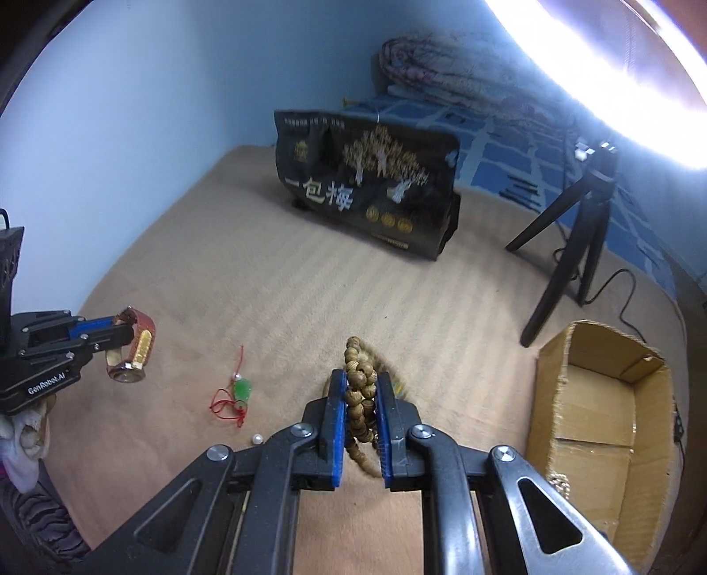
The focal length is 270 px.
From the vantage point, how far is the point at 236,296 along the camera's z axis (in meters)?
0.285

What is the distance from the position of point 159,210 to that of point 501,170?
2.260ft

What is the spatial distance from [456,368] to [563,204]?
0.195m

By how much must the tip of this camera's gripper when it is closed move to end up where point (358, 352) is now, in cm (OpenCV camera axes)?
(0.0, -1.4, 0.6)

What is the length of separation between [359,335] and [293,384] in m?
0.075

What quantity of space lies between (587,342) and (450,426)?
15.2 centimetres

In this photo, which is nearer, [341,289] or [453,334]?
[453,334]

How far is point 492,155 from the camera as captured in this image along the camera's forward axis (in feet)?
1.604

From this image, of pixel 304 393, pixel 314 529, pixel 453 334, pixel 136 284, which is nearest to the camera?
pixel 314 529

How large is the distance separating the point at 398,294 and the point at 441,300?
0.045 m

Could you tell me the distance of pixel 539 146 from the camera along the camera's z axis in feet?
1.823

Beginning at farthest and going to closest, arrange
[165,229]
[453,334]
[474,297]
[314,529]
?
[165,229]
[474,297]
[453,334]
[314,529]

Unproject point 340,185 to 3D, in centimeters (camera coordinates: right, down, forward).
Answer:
(-1.8, -14.0, 29.1)

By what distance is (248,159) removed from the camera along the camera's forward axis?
465 mm

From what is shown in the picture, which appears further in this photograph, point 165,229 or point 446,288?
point 165,229

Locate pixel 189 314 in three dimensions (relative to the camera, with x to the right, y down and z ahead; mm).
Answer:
(-195, 8, 274)

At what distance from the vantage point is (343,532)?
0.155 metres

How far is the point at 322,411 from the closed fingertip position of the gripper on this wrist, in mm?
37

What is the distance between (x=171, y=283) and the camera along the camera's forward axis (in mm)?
303

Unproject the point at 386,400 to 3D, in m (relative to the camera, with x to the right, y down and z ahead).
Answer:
(0.012, 0.035, 0.098)

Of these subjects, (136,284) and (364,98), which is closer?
(136,284)

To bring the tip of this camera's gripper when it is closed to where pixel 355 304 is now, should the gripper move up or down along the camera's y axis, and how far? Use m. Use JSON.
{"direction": "up", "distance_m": 0.039}

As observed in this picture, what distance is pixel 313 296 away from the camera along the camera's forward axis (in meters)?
0.279

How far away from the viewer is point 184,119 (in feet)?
1.133

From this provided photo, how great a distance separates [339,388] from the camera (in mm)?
109

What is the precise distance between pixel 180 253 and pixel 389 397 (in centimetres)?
37.4

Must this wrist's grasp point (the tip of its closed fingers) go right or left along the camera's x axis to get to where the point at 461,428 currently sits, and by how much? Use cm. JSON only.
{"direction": "right", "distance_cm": 8.6}
